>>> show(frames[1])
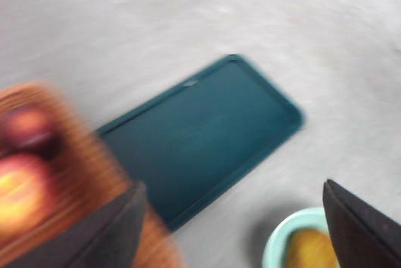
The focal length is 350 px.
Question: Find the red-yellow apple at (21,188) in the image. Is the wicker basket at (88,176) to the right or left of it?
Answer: right

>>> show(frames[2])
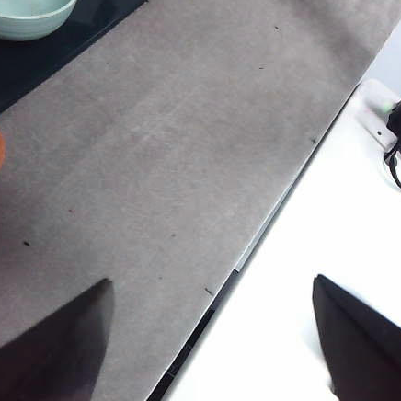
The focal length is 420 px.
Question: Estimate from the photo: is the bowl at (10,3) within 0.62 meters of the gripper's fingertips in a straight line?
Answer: yep

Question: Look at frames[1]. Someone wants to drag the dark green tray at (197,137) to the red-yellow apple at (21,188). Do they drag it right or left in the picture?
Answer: left

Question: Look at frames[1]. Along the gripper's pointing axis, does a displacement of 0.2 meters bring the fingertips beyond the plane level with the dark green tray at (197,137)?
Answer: nope

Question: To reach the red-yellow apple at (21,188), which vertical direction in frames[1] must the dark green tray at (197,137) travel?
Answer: down

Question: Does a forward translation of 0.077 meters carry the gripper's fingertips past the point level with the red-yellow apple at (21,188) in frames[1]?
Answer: nope

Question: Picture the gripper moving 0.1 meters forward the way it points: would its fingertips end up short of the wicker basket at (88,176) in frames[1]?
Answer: yep

